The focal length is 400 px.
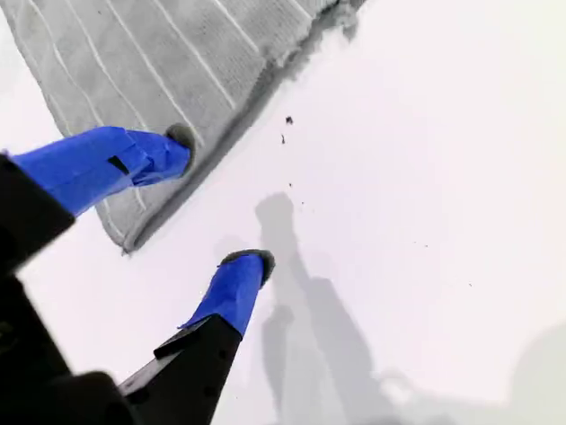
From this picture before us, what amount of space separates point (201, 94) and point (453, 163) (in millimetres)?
132

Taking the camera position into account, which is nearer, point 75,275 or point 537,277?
point 537,277

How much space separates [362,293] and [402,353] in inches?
1.05

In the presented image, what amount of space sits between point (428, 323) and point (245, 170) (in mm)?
111

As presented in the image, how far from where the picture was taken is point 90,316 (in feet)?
0.830

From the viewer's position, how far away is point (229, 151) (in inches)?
8.37

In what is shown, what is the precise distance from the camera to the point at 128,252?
0.245 m

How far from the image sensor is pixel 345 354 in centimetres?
16.7

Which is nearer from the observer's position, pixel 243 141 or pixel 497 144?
pixel 497 144

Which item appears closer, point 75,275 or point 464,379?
point 464,379

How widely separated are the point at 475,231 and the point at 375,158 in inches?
1.87

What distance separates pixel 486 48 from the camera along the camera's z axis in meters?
0.147

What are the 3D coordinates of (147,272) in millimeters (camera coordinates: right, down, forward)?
(-78, 35, 234)

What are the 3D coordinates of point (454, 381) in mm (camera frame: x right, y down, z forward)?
(61, 60, 145)

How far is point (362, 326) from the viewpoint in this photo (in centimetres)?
16.4

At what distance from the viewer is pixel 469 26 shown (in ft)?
0.495

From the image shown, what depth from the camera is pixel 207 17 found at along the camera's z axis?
8.37 inches
